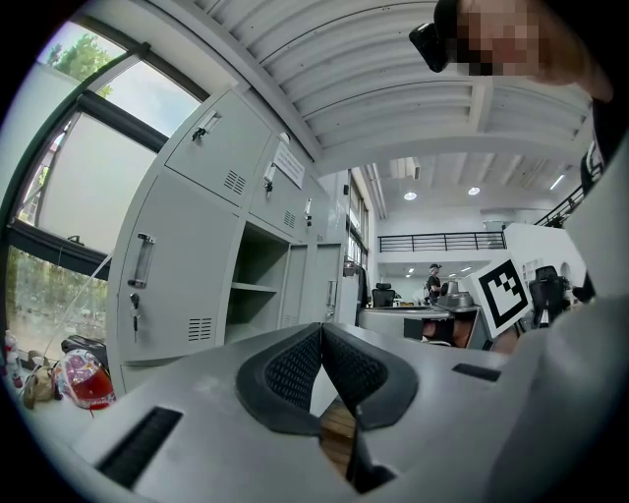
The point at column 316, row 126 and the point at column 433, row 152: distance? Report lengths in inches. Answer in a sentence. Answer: Going straight from the point at column 316, row 126 to the point at column 433, row 152 covers 52 inches.
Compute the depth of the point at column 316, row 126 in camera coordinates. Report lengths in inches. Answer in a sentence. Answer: The depth of the point at column 316, row 126 is 56 inches.
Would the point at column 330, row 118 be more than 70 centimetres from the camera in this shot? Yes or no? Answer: Yes
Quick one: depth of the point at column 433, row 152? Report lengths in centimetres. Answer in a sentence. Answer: The point at column 433, row 152 has a depth from the camera of 116 centimetres.
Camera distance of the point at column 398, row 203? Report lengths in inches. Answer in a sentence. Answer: The range from the camera to the point at column 398, row 203 is 237 inches.
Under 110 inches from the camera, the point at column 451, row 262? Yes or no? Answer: No
